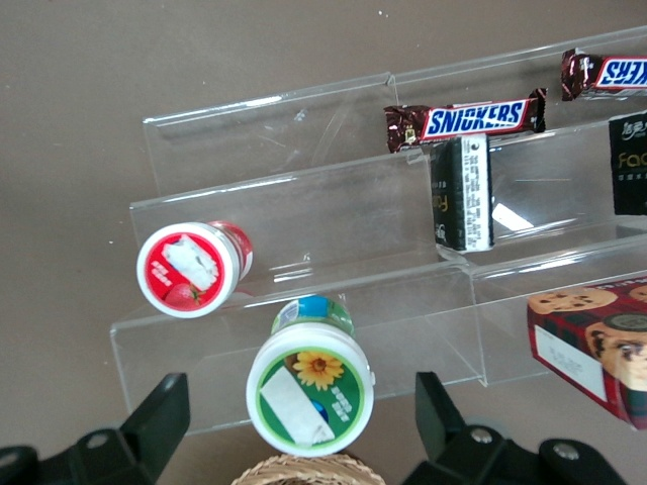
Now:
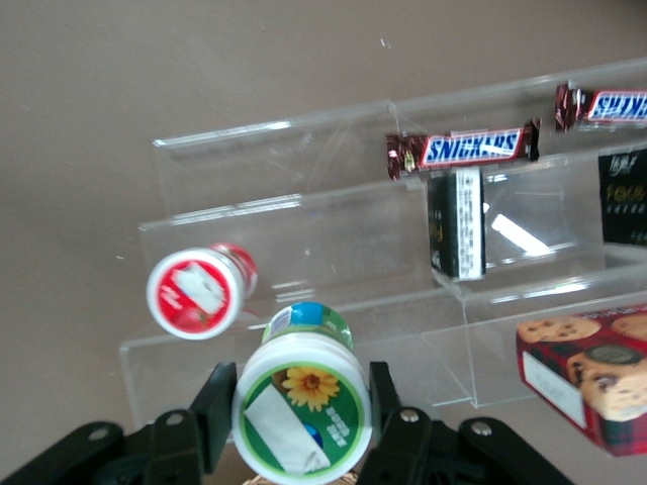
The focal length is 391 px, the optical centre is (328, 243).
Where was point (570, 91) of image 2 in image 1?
[577, 58]
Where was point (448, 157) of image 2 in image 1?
[450, 128]
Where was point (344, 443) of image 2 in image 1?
[347, 418]
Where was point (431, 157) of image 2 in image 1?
[432, 129]
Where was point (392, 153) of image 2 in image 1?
[392, 126]
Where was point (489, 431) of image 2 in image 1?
on the gripper
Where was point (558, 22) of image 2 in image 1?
out of view
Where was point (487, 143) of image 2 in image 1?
[491, 115]
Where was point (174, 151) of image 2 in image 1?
[164, 129]
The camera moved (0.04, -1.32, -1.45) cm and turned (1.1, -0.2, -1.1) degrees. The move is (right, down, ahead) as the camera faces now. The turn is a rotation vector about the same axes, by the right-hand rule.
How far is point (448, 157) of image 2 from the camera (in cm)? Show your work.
In image 1: (450, 128)
Lens distortion: small
Corrected for the turn = (450, 128) rotated by (-1.1, 0.2, 1.1) degrees = (453, 138)
Shift in y = 138 - 157 = -19 px
Pixels from centre = 138 - 243 = -105 px
Depth = (focal length × move down - pixels from centre × move ahead) / shift = (391 × (-1.32) - (-105) × (-1.45)) / (-19) = (-516.12 - 152.25) / (-19) = -668.37 / (-19) = 35.2 cm
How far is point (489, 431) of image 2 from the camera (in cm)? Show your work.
In image 1: it moves with the camera, so can't triangulate
Estimated depth ≈ 9.6 cm
